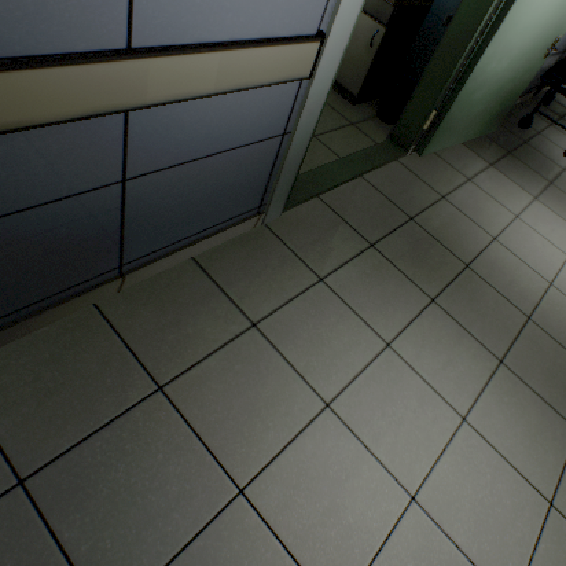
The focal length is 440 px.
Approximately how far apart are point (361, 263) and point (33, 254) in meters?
1.67

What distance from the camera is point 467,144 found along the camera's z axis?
3988mm

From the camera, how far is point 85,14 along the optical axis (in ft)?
3.53

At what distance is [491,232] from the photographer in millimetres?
3185

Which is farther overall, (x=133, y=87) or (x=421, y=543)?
(x=421, y=543)

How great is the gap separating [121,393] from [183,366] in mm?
250

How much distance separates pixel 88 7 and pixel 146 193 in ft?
2.41

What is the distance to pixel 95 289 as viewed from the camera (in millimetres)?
1936

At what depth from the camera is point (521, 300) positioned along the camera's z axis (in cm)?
280

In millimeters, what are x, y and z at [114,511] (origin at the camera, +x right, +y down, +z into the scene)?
(-538, 735, 1593)

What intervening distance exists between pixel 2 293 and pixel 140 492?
828 mm

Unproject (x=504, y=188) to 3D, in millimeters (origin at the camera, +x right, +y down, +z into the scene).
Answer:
(1981, -843, 3666)

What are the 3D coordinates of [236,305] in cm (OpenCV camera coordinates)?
(-21, 10, 219)

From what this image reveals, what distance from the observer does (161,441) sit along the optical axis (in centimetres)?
175

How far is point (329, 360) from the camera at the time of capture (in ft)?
7.03

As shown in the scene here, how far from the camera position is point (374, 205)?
2.98m

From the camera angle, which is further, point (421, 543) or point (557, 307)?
point (557, 307)

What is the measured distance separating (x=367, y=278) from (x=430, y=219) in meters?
0.90

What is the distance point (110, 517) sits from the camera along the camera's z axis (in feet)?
5.19

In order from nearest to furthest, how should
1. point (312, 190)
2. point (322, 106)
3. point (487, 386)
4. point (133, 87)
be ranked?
1. point (133, 87)
2. point (322, 106)
3. point (487, 386)
4. point (312, 190)

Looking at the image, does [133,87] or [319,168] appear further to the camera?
[319,168]

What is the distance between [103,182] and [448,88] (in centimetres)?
265

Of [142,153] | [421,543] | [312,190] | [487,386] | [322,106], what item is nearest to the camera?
[142,153]
